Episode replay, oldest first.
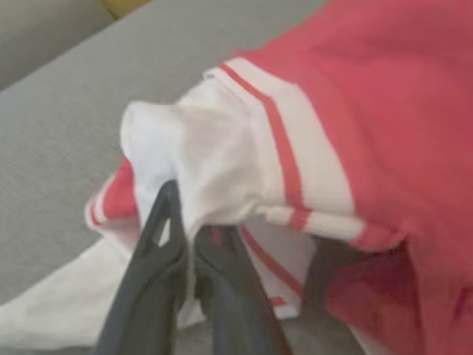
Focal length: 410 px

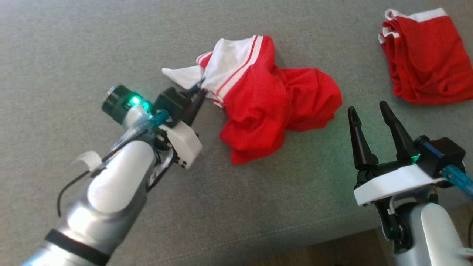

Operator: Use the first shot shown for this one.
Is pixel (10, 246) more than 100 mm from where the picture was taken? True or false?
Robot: True.
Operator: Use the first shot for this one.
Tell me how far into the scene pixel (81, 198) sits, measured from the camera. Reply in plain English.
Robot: Pixel (81, 198) appears at a camera distance of 211 mm.
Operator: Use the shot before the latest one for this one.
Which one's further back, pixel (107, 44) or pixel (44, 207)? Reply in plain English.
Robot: Between pixel (107, 44) and pixel (44, 207), the object deeper in the scene is pixel (107, 44).
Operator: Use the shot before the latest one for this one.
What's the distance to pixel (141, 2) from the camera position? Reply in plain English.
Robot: From where the picture was taken, pixel (141, 2) is about 556 mm away.
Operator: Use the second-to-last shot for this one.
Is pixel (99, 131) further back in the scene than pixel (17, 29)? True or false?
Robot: False.
